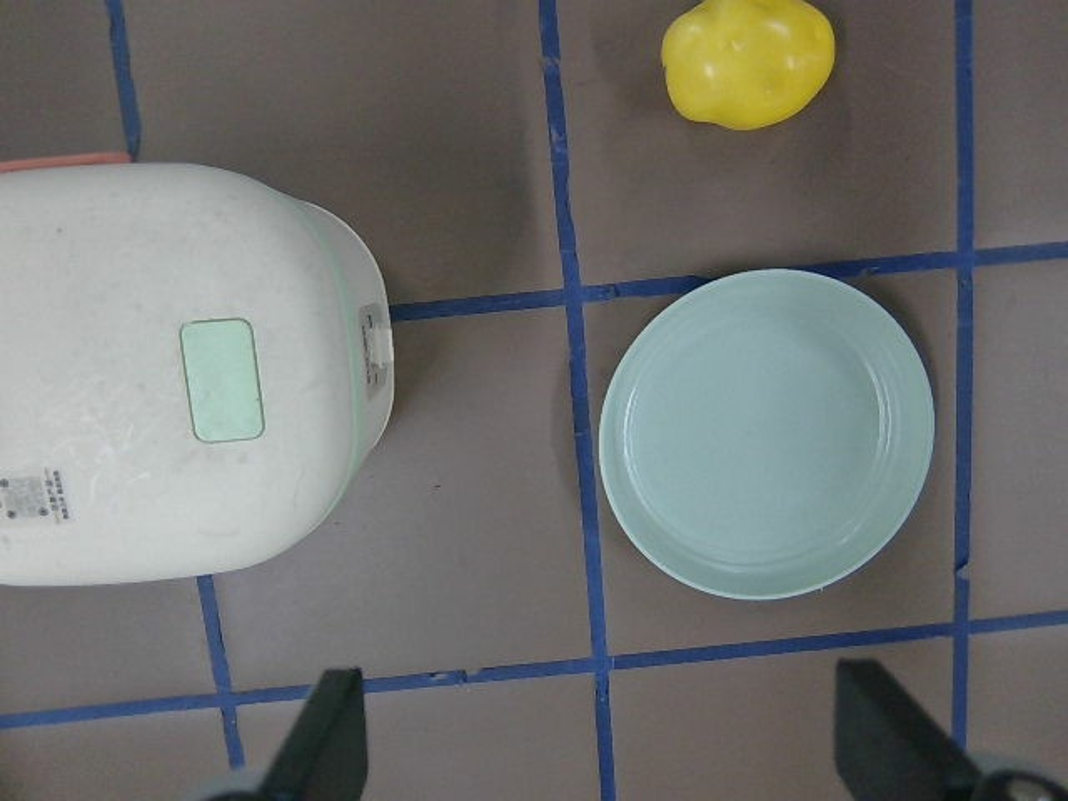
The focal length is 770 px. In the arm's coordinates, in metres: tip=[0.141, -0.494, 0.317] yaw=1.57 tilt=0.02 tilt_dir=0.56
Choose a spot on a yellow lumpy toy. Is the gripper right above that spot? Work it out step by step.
Yellow lumpy toy: pixel (748, 59)
Where the gripper would land: (554, 438)
Error right in the picture ≈ 0.102 m
Error up in the picture ≈ 0.208 m
Picture right, in the arm's axes = (cos(yaw), sin(yaw)) = (cos(1.57), sin(1.57)) = (0.001, 1.000)
Picture up, in the arm's axes = (-sin(yaw), cos(yaw)) = (-1.000, 0.001)
Move = error right × picture right + error up × picture up = 0.102 × (0.001, 1.000) + 0.208 × (-1.000, 0.001) = (-0.208, 0.102) m
Target = tip + move = (0.141, -0.494) + (-0.208, 0.102) = (-0.067, -0.392) m
Length of the move = √((-0.208)² + 0.102²) = 0.232 m
Lined up (within 0.02 m)? 0.232 ≥ 0.02, so no
